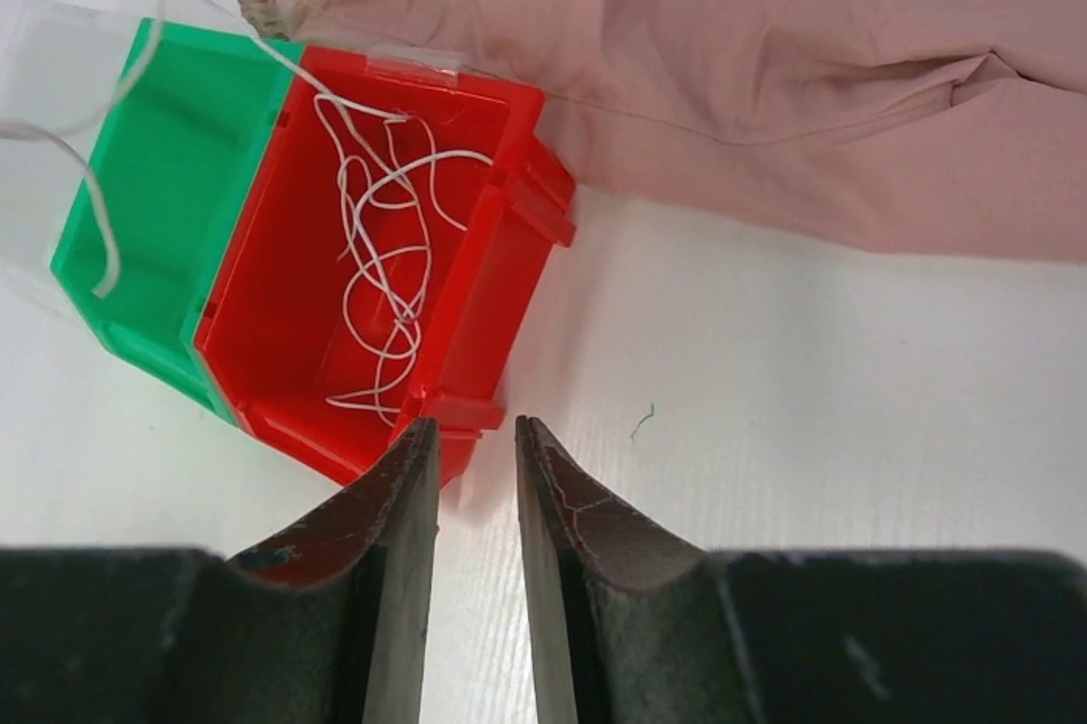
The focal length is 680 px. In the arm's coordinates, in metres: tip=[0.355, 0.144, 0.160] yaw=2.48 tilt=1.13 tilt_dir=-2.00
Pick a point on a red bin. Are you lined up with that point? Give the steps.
Red bin: pixel (284, 357)
Spot straight below the gripper: (633, 454)
Offset right in the picture: about -0.161 m
Offset up in the picture: about 0.049 m
Picture right, in the arm's axes = (cos(yaw), sin(yaw)) = (cos(2.48), sin(2.48)) = (-0.789, 0.614)
Picture up, in the arm's axes = (-sin(yaw), cos(yaw)) = (-0.614, -0.789)
Move = offset right * picture right + offset up * picture up = -0.161 * (-0.789, 0.614) + 0.049 * (-0.614, -0.789) = (0.097, -0.138) m
New position = tip + move = (0.355, 0.144) + (0.097, -0.138) = (0.452, 0.006) m
Distance to move = sqrt(0.097^2 + (-0.138)^2) = 0.169 m
Lined up (within 0.02 m)? 0.169 >= 0.02, so no
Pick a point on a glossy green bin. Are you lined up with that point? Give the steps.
Glossy green bin: pixel (184, 136)
Spot straight below the gripper: (633, 454)
Offset right in the picture: about -0.236 m
Offset up in the picture: about 0.181 m
Picture right, in the arm's axes = (cos(yaw), sin(yaw)) = (cos(2.48), sin(2.48)) = (-0.789, 0.614)
Picture up, in the arm's axes = (-sin(yaw), cos(yaw)) = (-0.614, -0.789)
Move = offset right * picture right + offset up * picture up = -0.236 * (-0.789, 0.614) + 0.181 * (-0.614, -0.789) = (0.075, -0.288) m
New position = tip + move = (0.355, 0.144) + (0.075, -0.288) = (0.430, -0.144) m
Distance to move = sqrt(0.075^2 + (-0.288)^2) = 0.298 m
Lined up (within 0.02 m)? 0.298 >= 0.02, so no
